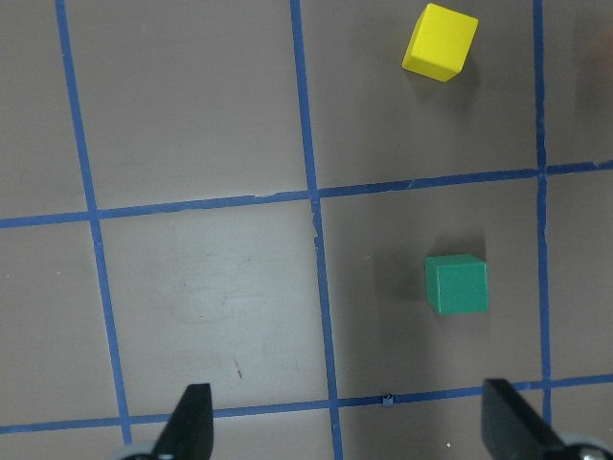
- lateral offset of the green cube at pixel [457, 284] from the gripper fingers?
- 13.0 cm right.
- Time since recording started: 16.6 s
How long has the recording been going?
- The recording has been going for 16.6 seconds.
- How far is the yellow cube at pixel [439, 42] laterally from where the fingertips are?
- 10.4 cm right.
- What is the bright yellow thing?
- A yellow cube
- Determine the axial distance between the fingertips and the yellow cube at pixel [439, 42].
- 27.0 cm.
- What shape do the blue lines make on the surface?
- The blue lines cross to make a grid of squares.
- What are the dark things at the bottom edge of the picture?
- They look like the dark tips of the gripper's fingers.
